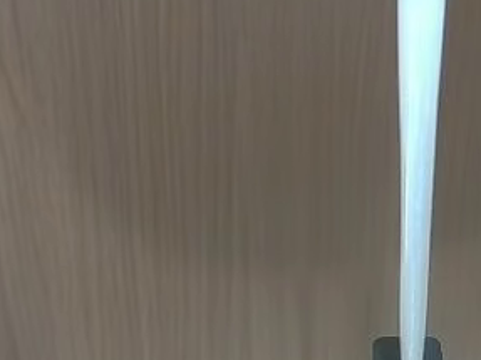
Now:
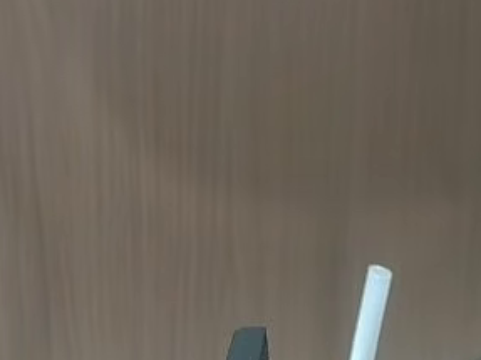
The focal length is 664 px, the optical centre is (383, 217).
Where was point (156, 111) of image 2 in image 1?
[150, 208]
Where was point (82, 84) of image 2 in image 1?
[54, 194]
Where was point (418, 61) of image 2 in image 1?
[463, 89]
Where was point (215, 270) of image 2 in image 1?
out of view
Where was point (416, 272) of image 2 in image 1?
[454, 319]
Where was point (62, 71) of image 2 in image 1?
[26, 183]
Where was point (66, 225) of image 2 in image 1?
out of view
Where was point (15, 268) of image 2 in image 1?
out of view
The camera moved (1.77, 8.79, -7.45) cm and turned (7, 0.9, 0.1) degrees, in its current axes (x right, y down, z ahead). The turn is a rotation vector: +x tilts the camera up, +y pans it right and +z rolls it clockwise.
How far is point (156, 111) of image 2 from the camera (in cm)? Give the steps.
Match in image 1: (150, 208)
Lens distortion: small
Corrected for the turn = (150, 208) rotated by (-7, -0.9, -0.1) degrees = (137, 290)
Parallax in y = 290 − 111 = 179 px
Pixels from centre = 290 − 217 = 73 px
Depth = (focal length × move down − pixels from centre × move ahead) / parallax = (664 × 8.79 − 73 × (-7.45)) / 179 = (5836.56 − (-543.85)) / 179 = 6380.41 / 179 = 35.6 cm
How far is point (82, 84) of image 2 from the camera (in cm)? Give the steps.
Match in image 1: (54, 194)
Lens distortion: small
Corrected for the turn = (54, 194) rotated by (-7, -0.9, -0.1) degrees = (40, 276)
Parallax in y = 276 − 84 = 192 px
Pixels from centre = 276 − 217 = 59 px
Depth = (focal length × move down − pixels from centre × move ahead) / parallax = (664 × 8.79 − 59 × (-7.45)) / 192 = (5836.56 − (-439.55)) / 192 = 6276.11 / 192 = 32.7 cm
